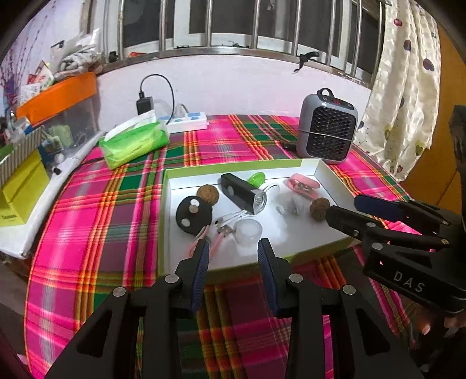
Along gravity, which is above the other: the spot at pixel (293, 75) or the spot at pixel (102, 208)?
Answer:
The spot at pixel (293, 75).
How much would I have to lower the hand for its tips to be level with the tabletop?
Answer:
Around 2.0 inches.
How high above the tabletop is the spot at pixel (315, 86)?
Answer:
Around 4.9 inches.
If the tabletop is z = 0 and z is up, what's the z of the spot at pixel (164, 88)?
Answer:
Around 3.6 inches.
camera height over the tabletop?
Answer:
Around 6.6 inches.
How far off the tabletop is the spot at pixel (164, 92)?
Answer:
Around 3.1 inches.
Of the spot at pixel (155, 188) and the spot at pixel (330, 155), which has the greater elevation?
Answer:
The spot at pixel (330, 155).
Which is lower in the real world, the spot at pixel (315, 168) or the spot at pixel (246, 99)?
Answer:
The spot at pixel (315, 168).
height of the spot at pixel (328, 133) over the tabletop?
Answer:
Around 2.7 inches.
